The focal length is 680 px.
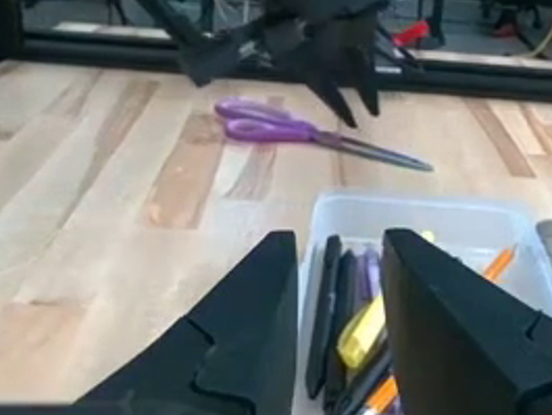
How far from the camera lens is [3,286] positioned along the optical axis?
1.295ft

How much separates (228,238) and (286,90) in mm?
318

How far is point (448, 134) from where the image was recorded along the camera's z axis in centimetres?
64.0

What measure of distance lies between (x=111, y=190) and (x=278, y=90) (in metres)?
0.283

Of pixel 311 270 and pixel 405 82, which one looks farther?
pixel 405 82

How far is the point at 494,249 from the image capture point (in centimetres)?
42.6

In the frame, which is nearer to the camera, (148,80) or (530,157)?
(530,157)

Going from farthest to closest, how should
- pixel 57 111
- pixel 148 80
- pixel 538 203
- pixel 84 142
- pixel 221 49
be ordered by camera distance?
pixel 148 80 > pixel 57 111 > pixel 84 142 > pixel 538 203 > pixel 221 49

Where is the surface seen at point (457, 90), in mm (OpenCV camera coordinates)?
(203, -131, 745)

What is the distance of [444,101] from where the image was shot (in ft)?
2.392

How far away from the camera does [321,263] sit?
426mm

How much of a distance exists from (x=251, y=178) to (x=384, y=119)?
0.194 meters

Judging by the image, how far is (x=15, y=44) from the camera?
2.495 feet

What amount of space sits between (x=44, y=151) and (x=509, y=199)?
0.379m

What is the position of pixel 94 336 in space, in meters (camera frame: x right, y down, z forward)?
(-0.094, 0.067, 0.362)

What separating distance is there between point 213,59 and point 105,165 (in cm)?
17.8

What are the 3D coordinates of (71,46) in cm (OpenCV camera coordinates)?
(-23.5, -18.6, 77.5)

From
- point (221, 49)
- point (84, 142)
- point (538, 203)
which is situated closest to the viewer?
point (221, 49)

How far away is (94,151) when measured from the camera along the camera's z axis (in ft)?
1.867

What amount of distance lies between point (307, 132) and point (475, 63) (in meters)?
0.282

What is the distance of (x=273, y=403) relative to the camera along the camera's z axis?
0.232ft

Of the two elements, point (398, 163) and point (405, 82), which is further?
point (405, 82)

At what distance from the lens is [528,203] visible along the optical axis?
517mm
